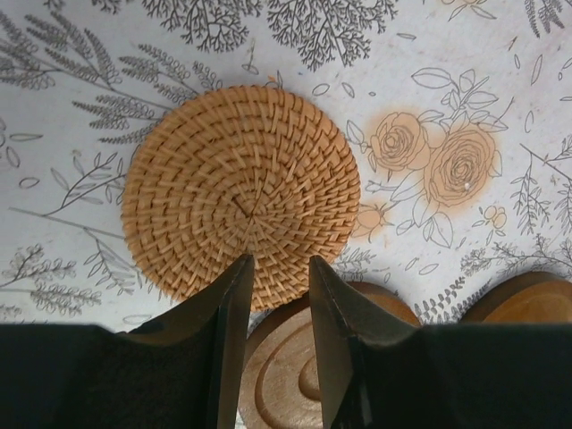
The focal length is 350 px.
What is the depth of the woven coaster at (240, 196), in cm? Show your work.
Real size ≈ 9.5 cm
Edge pixels: (126, 180), (356, 212)
Size in the image = √((356 - 126)² + (212 - 180)²) = 232 px
Depth = focal length · real size / size in the image = 350 · 9.5 / 232 = 14.3 cm
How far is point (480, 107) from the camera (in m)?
0.163
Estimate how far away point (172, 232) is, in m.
0.136
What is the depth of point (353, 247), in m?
0.172
